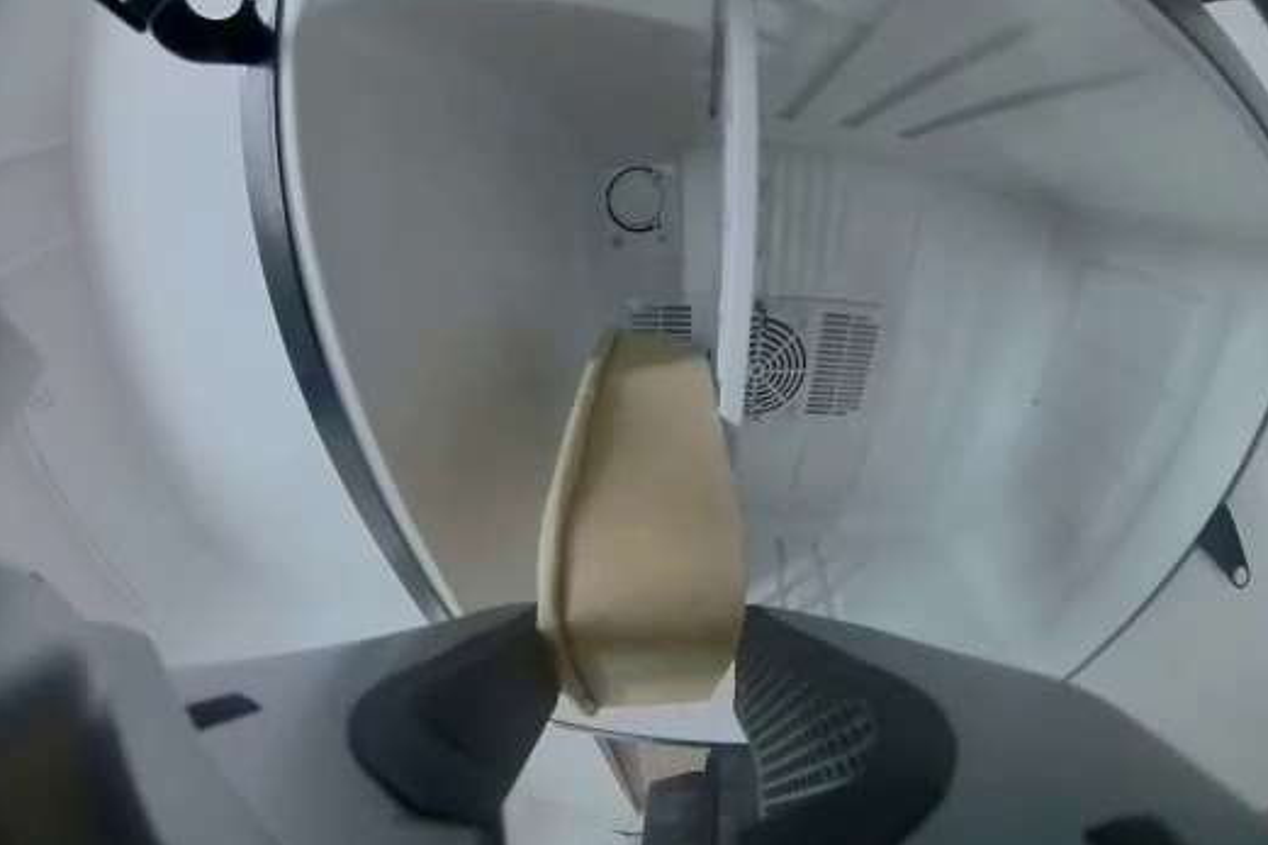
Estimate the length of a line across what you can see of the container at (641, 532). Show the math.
Actual span ~ 5.2 cm
Edge pixels: (543, 522), (741, 522)
Span in pixels = 741 - 543 = 198 px
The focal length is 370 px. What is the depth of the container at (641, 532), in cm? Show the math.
Depth = focal length * actual span / span in pixels = 370 * 5.2 / 198 = 9.7 cm
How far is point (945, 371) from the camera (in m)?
0.265
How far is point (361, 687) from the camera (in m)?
0.044
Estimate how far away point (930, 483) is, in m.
0.320
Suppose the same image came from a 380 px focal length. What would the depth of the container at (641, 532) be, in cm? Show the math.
Depth = focal length * actual span / span in pixels = 380 * 5.2 / 198 = 10.0 cm
